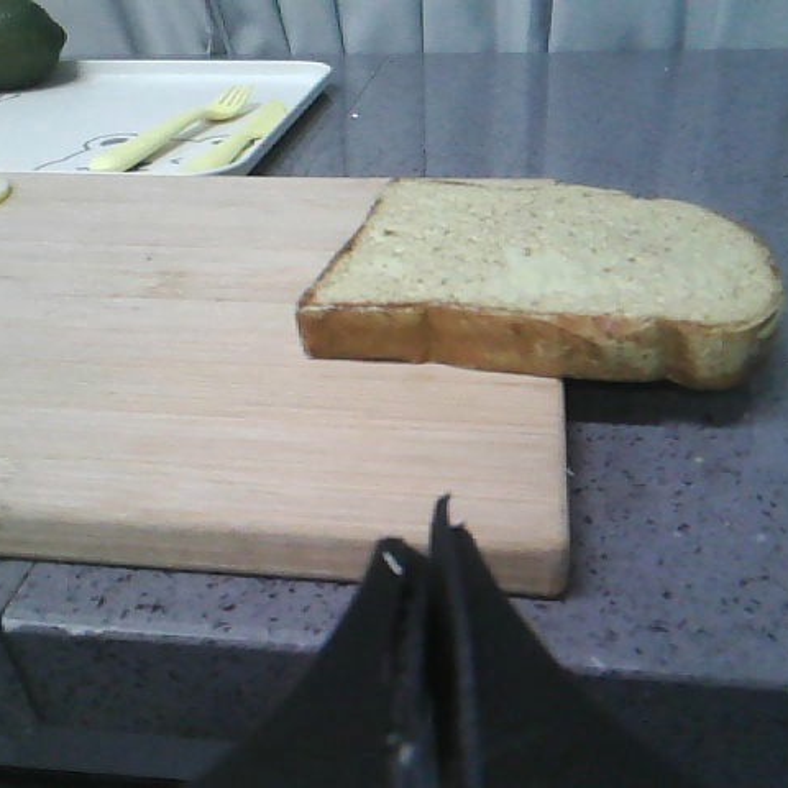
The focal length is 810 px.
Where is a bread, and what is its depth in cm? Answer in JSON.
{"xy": [547, 276], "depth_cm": 25.5}
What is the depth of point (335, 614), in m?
0.183
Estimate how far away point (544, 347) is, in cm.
23.4
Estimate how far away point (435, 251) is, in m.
0.273
